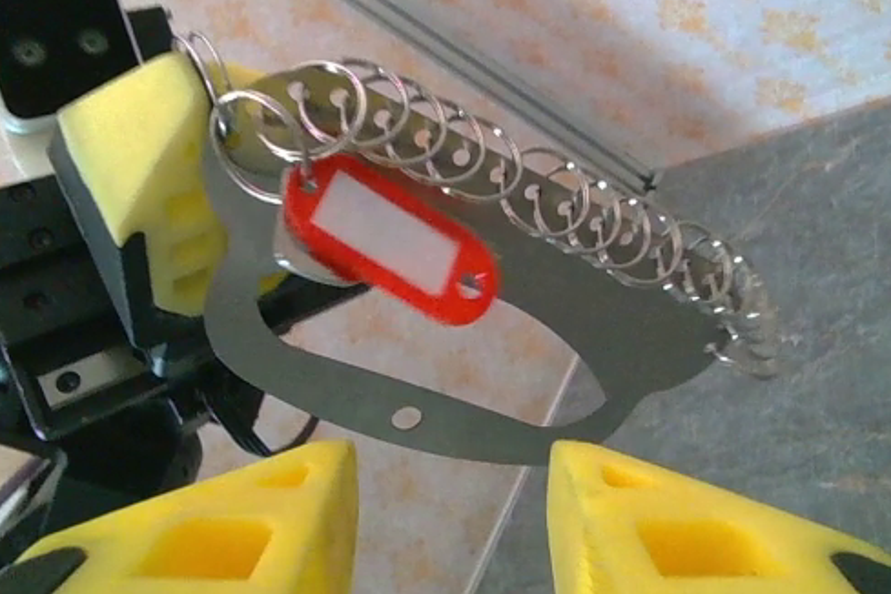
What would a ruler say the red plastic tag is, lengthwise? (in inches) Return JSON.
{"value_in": 2}

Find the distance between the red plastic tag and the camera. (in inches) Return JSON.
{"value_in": 6}

